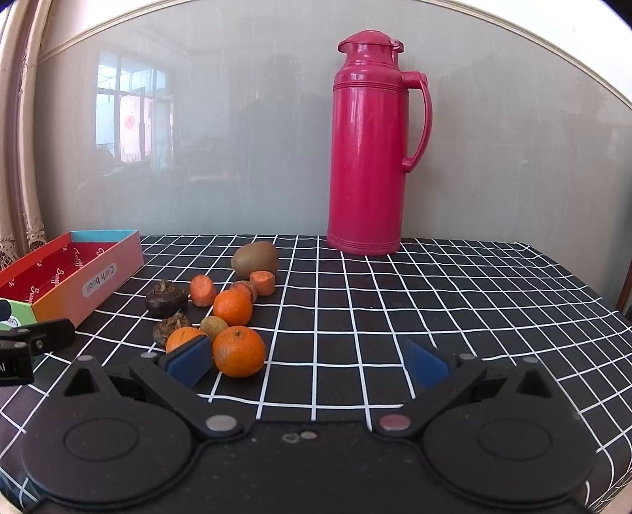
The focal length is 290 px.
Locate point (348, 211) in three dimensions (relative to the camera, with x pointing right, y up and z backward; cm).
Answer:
(6.4, 9.3, -47.0)

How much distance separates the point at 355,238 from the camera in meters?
0.476

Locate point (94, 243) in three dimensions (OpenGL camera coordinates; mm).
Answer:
(-370, 44, -404)

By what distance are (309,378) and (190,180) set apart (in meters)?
0.494

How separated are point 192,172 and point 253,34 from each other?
319mm

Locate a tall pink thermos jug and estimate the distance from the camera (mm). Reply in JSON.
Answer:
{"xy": [373, 146], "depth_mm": 420}

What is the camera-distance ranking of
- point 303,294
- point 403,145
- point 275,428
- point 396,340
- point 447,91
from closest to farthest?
point 275,428, point 396,340, point 303,294, point 403,145, point 447,91

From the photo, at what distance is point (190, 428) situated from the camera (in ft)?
0.178

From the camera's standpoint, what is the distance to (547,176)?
52.0 cm

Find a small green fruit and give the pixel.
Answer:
[213, 326]

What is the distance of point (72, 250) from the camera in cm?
40.0

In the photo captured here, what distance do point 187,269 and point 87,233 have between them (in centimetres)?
21.1

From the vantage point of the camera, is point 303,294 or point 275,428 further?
point 303,294

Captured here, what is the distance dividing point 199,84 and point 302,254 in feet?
1.339

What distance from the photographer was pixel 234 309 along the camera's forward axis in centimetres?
27.4

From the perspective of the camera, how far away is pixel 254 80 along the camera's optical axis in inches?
18.91

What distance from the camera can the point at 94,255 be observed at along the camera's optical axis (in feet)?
1.347

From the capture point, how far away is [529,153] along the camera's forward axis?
505 millimetres

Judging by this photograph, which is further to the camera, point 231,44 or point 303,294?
point 231,44
